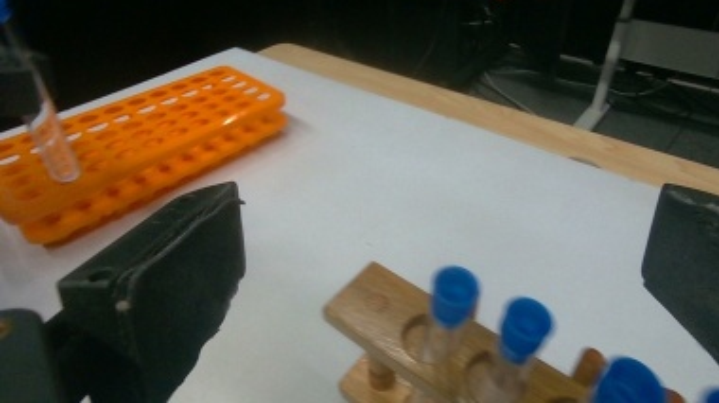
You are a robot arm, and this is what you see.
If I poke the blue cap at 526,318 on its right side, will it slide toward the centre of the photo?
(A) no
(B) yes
B
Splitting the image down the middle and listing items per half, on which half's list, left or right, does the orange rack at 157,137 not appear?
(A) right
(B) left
A
